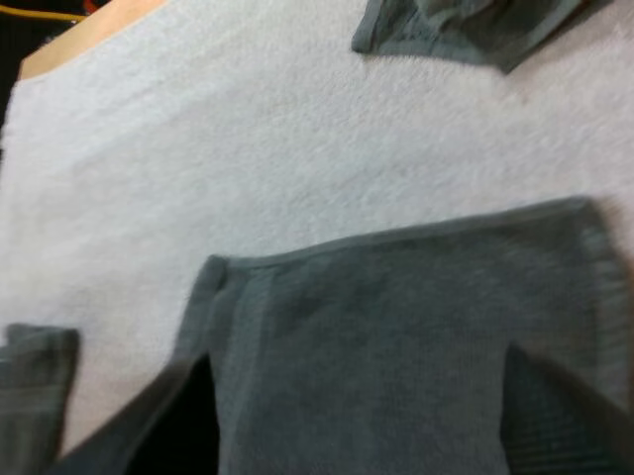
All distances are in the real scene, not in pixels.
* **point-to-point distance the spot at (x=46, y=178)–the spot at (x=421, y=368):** 18.7 inches.
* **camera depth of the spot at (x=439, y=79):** 14.2 inches.
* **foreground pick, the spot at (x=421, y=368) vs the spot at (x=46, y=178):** The spot at (x=421, y=368).
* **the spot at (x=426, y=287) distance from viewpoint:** 12.9 inches.
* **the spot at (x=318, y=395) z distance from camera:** 14.0 inches.
